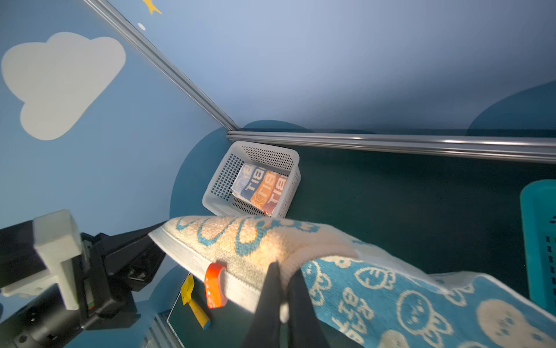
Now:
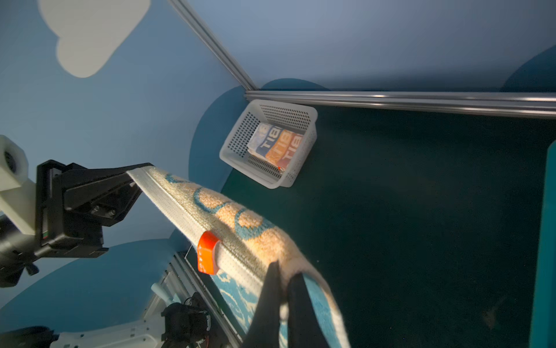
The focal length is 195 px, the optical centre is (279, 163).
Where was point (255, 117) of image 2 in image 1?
[238, 158]
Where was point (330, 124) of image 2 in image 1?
[313, 162]
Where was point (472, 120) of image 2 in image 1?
[446, 160]
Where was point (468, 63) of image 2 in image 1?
[434, 113]
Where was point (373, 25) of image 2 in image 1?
[344, 81]
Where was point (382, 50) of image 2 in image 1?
[355, 100]
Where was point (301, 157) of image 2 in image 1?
[286, 200]
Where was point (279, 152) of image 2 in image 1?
[264, 195]
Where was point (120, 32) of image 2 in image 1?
[94, 90]
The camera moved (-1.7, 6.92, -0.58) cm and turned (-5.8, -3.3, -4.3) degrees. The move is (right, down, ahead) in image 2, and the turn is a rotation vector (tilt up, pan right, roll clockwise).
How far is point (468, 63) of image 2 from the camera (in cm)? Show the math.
Same point in image 1: (434, 113)
Lens distortion: small, but non-square pixels can throw off triangulation
Estimated depth ≈ 37.3 cm
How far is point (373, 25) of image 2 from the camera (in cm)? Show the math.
Same point in image 1: (344, 81)
Lens distortion: small, but non-square pixels can throw off triangulation
Estimated depth ≈ 39.9 cm
